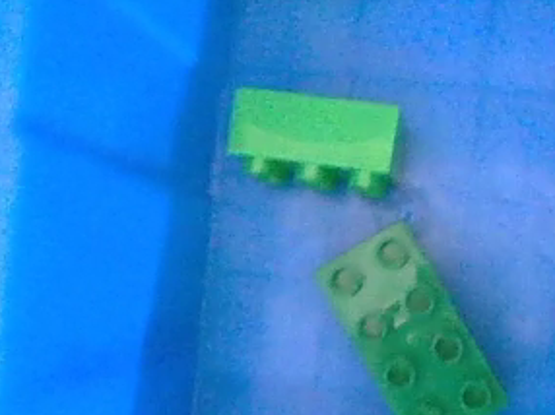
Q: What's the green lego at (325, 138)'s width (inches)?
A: Approximately 1.0 inches
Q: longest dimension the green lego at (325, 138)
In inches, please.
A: Approximately 1.9 inches
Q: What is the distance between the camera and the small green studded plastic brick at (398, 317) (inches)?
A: Approximately 8.9 inches
